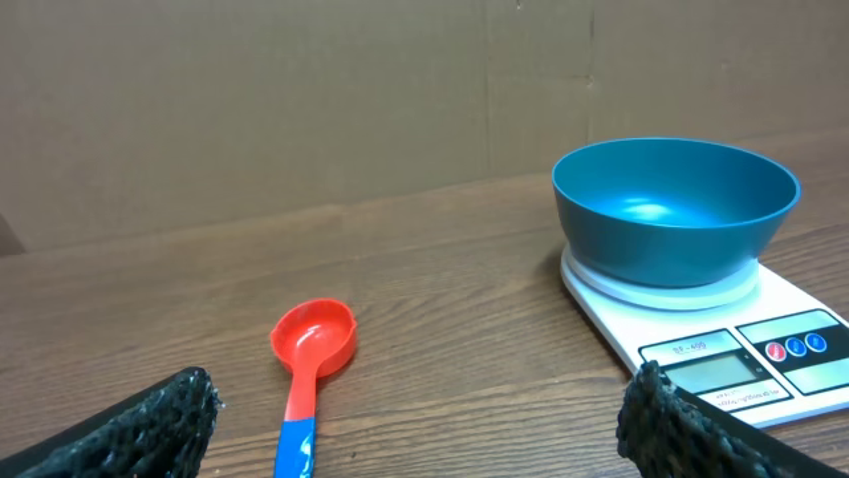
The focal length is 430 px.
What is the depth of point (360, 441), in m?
0.277
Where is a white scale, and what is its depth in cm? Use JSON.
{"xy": [744, 339], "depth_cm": 28.7}
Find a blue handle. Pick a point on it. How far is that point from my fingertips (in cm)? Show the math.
Where the fingertips would meet: at (421, 393), depth ≈ 9.5 cm
Blue handle: at (289, 450), depth ≈ 26.0 cm
Ahead = object depth - fingertip depth = 26.0 - 9.5 = 16.5 cm
Right of the fingertips ≈ -8.1 cm
Down from the fingertips ≈ 9.4 cm
Distance = √(ahead² + right² + down²) = √(16.5² + (-8.1)² + 9.4²) = 20.6 cm
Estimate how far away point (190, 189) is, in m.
0.575
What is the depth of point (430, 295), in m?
0.402
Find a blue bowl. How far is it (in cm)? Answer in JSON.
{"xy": [677, 205], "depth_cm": 39.2}
